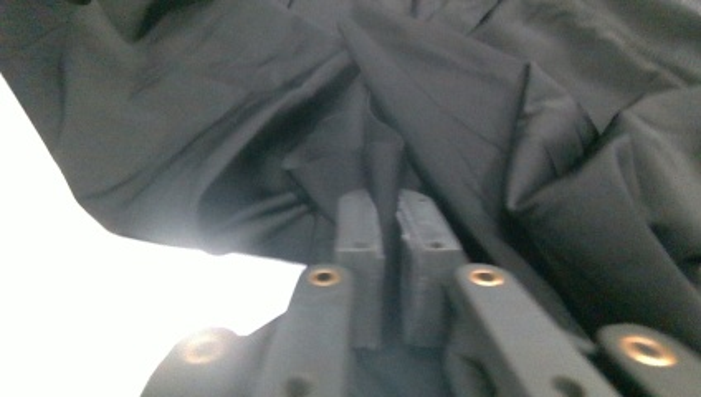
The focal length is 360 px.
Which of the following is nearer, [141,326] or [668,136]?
[141,326]

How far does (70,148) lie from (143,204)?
4.5 cm

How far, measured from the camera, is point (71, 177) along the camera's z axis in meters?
0.128

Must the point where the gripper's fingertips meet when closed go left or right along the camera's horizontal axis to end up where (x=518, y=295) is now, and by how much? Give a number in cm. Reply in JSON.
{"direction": "right", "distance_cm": 2.1}

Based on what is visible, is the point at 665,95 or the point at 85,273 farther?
the point at 665,95

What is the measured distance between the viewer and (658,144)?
0.496 ft

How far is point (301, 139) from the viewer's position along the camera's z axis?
0.475ft

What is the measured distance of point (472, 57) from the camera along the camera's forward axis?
0.173m

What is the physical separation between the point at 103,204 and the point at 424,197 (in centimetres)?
10.8

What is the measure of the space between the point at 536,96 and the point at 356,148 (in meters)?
0.096

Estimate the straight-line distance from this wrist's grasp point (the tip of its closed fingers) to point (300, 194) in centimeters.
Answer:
3.1

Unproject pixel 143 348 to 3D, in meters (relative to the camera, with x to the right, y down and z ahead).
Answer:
(-0.065, 0.047, 0.112)

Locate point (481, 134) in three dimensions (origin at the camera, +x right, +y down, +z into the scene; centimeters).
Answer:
(5.6, -2.7, 15.1)

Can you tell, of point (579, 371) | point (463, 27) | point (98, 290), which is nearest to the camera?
point (579, 371)

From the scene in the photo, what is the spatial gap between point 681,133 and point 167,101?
0.225m

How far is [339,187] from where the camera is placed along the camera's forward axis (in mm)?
124

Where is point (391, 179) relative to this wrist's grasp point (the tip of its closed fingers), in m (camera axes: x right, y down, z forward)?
(0.005, -0.013, 0.008)

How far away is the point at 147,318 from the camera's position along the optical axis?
0.382ft

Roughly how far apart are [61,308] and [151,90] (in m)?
0.097

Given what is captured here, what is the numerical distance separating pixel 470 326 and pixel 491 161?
0.094 metres

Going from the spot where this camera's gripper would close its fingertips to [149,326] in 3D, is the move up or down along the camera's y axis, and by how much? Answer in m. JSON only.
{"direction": "down", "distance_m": 0.035}

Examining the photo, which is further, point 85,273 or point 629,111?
point 629,111

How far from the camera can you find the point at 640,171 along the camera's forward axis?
0.142 metres

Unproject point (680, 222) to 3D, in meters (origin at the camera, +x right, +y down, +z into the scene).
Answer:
(0.114, 0.008, 0.123)

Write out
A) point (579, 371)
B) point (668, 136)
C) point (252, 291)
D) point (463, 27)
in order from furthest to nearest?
point (463, 27) → point (668, 136) → point (252, 291) → point (579, 371)

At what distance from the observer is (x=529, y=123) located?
155 millimetres

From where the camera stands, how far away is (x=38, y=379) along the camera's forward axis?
0.106 meters
